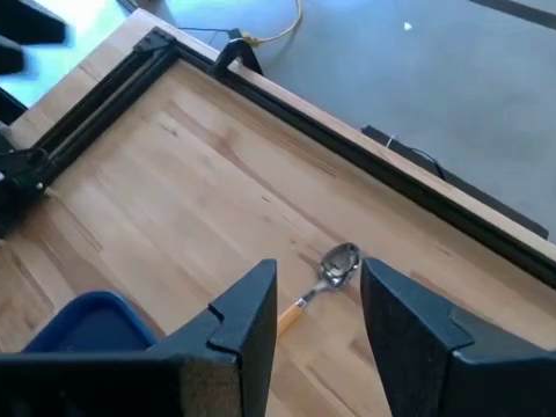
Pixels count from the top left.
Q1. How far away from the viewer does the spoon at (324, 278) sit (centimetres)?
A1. 45.0 cm

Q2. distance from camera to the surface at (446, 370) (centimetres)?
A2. 6.0 cm

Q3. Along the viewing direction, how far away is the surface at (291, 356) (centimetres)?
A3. 42.5 cm

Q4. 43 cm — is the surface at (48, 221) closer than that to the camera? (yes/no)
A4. No

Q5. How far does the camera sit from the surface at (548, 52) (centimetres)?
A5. 145.8 cm

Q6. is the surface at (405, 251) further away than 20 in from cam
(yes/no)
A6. No

